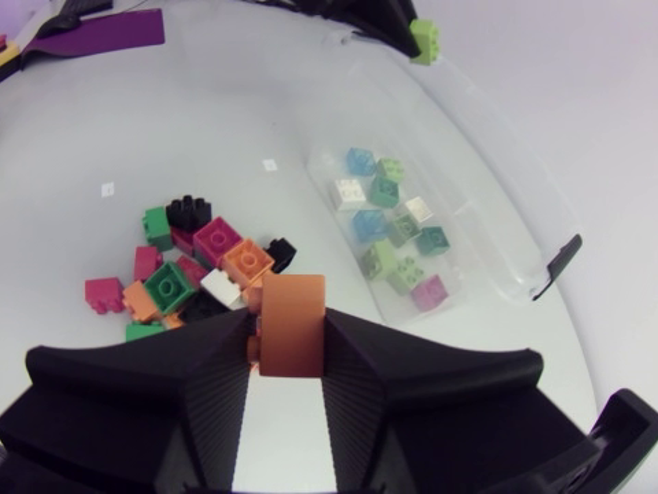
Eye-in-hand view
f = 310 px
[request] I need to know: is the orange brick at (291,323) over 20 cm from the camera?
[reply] no
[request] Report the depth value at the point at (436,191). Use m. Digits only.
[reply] 0.194
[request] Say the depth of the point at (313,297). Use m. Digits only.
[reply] 0.089
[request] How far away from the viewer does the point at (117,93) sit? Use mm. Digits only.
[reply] 348
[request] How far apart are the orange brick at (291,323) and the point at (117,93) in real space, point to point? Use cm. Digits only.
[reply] 47.4
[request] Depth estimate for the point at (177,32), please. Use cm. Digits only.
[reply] 48.3
